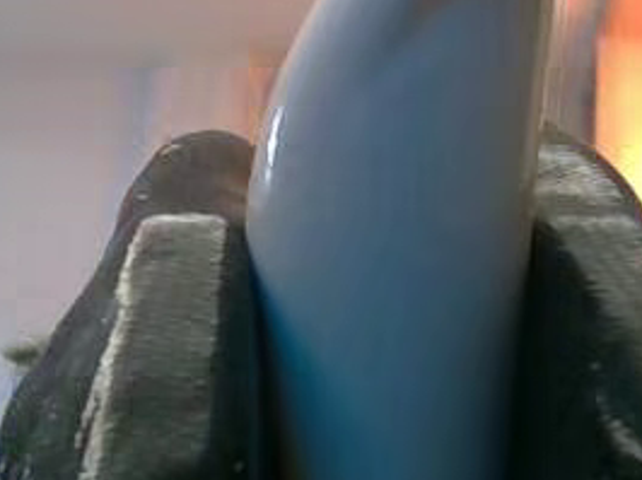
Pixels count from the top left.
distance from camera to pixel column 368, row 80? The range from the camera to pixel column 368, row 80 is 0.064 meters.
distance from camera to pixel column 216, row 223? The range from the camera to pixel column 216, row 223 is 0.075 meters.
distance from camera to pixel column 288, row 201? The range from the camera to pixel column 288, row 201 is 0.068 meters.
